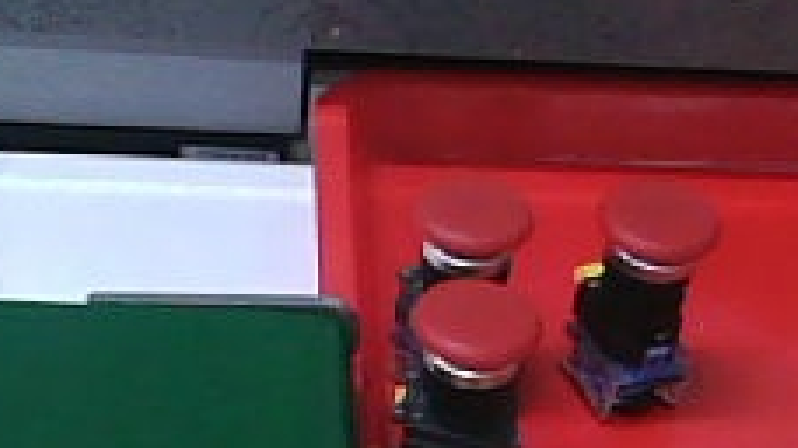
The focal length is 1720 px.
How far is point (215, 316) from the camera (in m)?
0.50
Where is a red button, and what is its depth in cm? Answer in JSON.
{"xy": [474, 320], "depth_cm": 49.6}
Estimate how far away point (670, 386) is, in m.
0.58
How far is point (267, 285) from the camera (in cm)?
62.6
